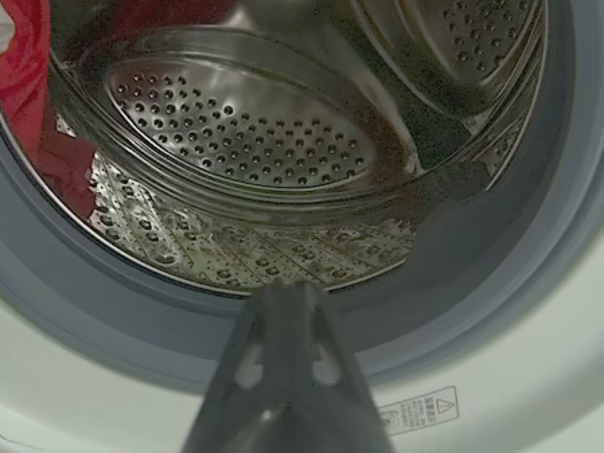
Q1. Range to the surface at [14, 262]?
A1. ~344 mm

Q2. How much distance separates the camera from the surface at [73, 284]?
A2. ~374 mm

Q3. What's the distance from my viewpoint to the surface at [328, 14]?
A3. ~647 mm

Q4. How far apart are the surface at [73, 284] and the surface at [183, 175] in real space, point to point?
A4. ~376 mm

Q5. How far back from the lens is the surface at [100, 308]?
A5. ~372 mm

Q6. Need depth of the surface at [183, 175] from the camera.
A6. ~739 mm

